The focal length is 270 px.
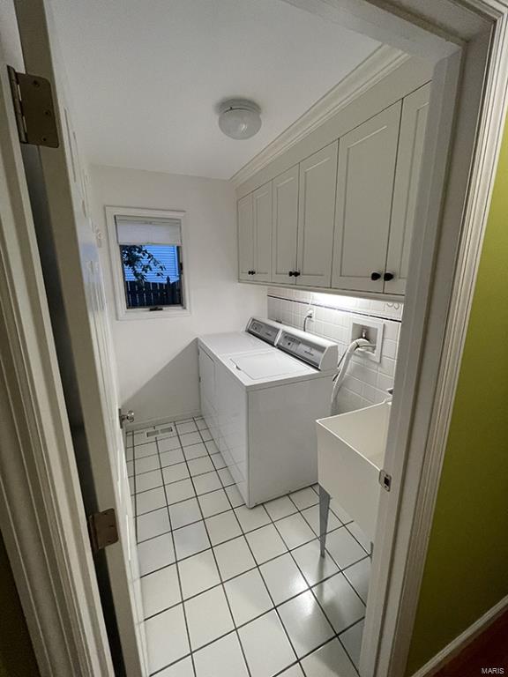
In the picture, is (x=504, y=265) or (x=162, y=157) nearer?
(x=504, y=265)

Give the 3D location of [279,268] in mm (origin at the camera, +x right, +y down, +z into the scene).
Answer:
(183, -510, 1995)

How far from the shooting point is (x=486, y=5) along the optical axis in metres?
0.53

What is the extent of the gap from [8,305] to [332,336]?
2031 millimetres

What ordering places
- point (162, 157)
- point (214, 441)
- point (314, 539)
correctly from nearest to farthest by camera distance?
point (314, 539) → point (162, 157) → point (214, 441)

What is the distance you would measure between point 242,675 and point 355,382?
61.5 inches

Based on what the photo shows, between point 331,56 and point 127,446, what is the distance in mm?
2980

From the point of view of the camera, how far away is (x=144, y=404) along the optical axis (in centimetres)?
281

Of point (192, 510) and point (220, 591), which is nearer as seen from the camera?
point (220, 591)

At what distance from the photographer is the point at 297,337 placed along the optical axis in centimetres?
220

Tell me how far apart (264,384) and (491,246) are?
1265 millimetres

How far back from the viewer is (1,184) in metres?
0.35

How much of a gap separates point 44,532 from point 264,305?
2785 mm

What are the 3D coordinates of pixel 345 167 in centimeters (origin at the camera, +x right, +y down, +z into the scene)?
(45, -84, 136)

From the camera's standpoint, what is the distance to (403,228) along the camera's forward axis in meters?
1.11

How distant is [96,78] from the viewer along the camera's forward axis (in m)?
1.21

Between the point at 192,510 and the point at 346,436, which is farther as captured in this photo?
the point at 192,510

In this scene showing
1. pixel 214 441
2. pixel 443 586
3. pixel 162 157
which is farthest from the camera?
pixel 214 441

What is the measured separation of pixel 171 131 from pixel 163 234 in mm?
980

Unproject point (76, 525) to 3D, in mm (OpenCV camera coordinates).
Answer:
(-312, 329, 481)

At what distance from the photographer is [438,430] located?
750 millimetres

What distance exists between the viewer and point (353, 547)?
1644 mm

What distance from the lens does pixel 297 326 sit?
8.39ft
